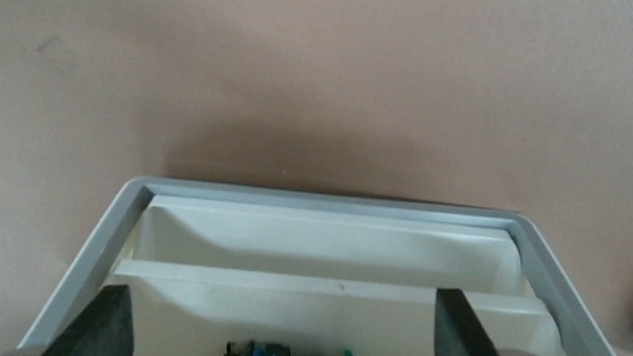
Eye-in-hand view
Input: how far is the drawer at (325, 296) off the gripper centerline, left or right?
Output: Something like 1.6 cm to the right.
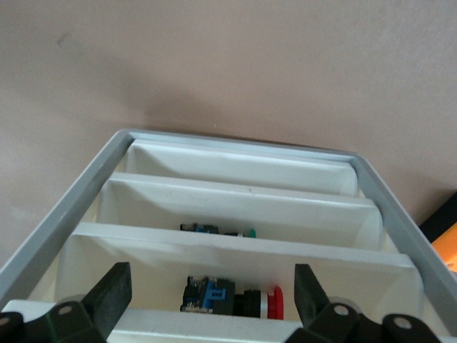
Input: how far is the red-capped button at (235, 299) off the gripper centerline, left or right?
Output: Something like 1.4 cm to the right.
